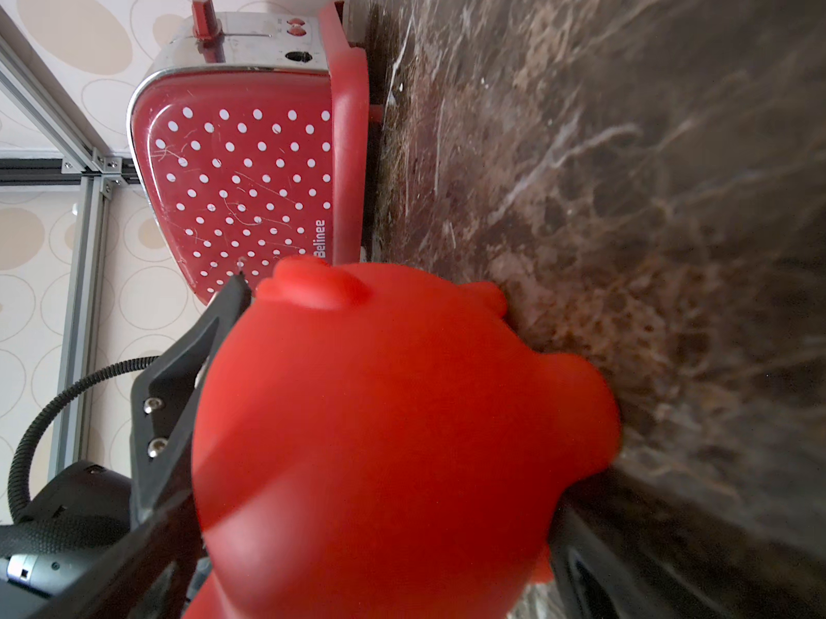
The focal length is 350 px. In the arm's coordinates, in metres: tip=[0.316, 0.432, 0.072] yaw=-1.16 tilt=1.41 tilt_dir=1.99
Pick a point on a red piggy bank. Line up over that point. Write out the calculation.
Red piggy bank: pixel (332, 462)
Going straight down, the gripper lands at: (557, 477)
Offset right in the picture ≈ 0.009 m (measured parallel to the ground, though from here the point appears left of the landing spot)
Offset up in the picture ≈ 0.028 m
Picture right, in the arm's axes = (cos(yaw), sin(yaw)) = (cos(-1.16), sin(-1.16)) = (0.399, -0.917)
Picture up, in the arm's axes = (-sin(yaw), cos(yaw)) = (0.917, 0.399)
Move = offset right × picture right + offset up × picture up = 0.009 × (0.399, -0.917) + 0.028 × (0.917, 0.399) = (0.029, 0.003) m
Target = tip + move = (0.316, 0.432) + (0.029, 0.003) = (0.345, 0.435) m
Length of the move = √(0.029² + 0.003²) = 0.029 m
Lined up already (within 0.02 m)? 0.029 ≥ 0.02, so no
